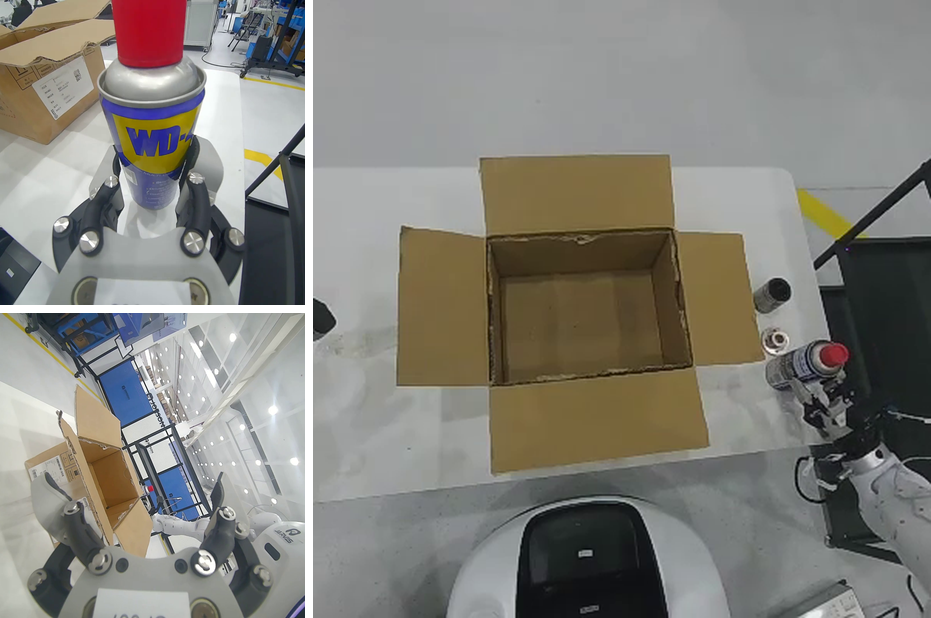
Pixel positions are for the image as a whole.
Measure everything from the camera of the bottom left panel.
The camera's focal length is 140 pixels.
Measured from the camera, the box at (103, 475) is 2.0 ft away.
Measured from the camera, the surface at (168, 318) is 8.8 ft away.
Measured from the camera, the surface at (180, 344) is 14.5 ft away.
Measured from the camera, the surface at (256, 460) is 15.2 ft away.
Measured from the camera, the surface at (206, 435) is 20.0 ft away.
